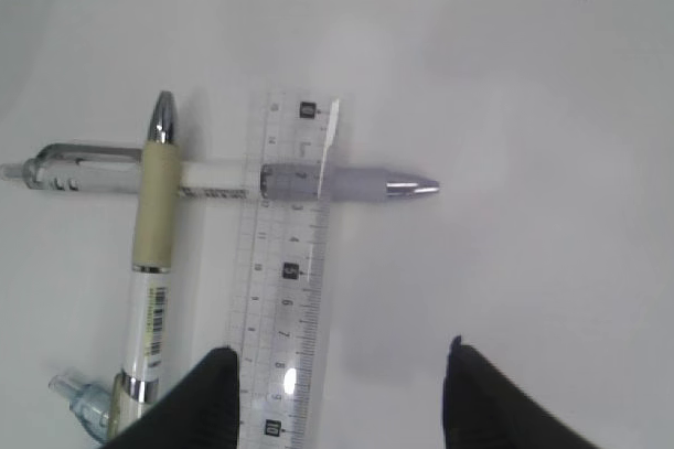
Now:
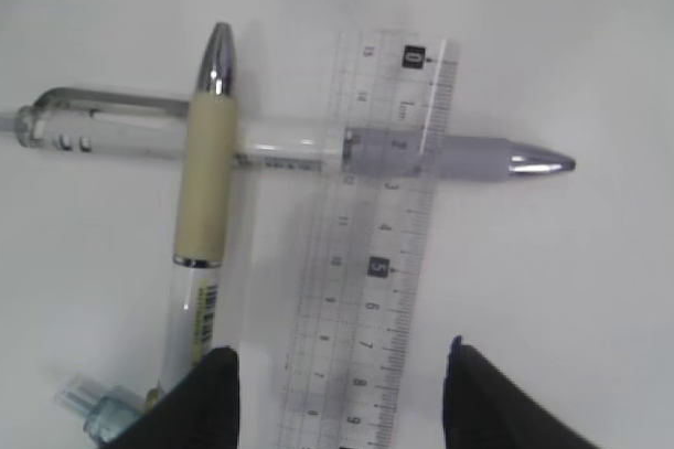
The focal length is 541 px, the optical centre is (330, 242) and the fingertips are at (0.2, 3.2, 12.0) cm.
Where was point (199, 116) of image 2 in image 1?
[149, 159]
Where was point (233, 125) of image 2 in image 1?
[176, 165]
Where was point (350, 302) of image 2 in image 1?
[270, 300]
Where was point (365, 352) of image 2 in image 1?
[283, 340]
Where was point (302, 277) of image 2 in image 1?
[233, 280]
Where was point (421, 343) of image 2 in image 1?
[330, 333]
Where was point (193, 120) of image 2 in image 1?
[145, 163]
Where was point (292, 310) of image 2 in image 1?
[226, 307]
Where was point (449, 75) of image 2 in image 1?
[334, 123]
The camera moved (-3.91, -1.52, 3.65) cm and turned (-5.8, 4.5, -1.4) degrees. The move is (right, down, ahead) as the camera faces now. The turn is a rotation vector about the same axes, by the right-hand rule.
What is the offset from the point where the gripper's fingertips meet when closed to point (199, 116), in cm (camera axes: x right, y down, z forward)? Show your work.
In image 1: (149, 159)
Lens distortion: small
Corrected for the turn = (149, 159) rotated by (5.8, -4.5, 1.4) degrees = (99, 93)
Parallax in x = 99 - 199 = -100 px
Pixels from centre = 99 - 330 = -231 px
Depth = (focal length · move right - pixels from centre · move ahead) / parallax = (541 · (-3.91) - (-231) · 3.65) / (-100) = (-2115.31 - (-843.15)) / (-100) = -1272.16 / (-100) = 12.7 cm
Right of the camera = (x - centre x) · depth / focal length = (199 - 330) · 12.7 / 541 = -3.1 cm
Down from the camera = (y - centre y) · depth / focal length = (116 - 242) · 12.7 / 541 = -3.0 cm
From the fingertips = (right, down, depth) - fingertips = (-3.1, -3.0, 12.7) - (0.2, 3.2, 12.0) = (-3.3, -6.2, 0.7) cm
Between the fingers? no
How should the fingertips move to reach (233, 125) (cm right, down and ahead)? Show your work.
In image 1: (176, 165)
Lens distortion: small
Corrected for the turn = (176, 165) rotated by (5.8, -4.5, 1.4) degrees = (128, 101)
Parallax in x = 128 - 233 = -105 px
Pixels from centre = 128 - 330 = -202 px
Depth = (focal length · move right - pixels from centre · move ahead) / parallax = (541 · (-3.91) - (-202) · 3.65) / (-105) = (-2115.31 - (-737.3)) / (-105) = -1378.01 / (-105) = 13.1 cm
Right of the camera = (x - centre x) · depth / focal length = (233 - 330) · 13.1 / 541 = -2.3 cm
Down from the camera = (y - centre y) · depth / focal length = (125 - 242) · 13.1 / 541 = -2.8 cm
From the fingertips = (right, down, depth) - fingertips = (-2.3, -2.8, 13.1) - (0.2, 3.2, 12.0) = (-2.5, -6.0, 1.1) cm
Between the fingers? no
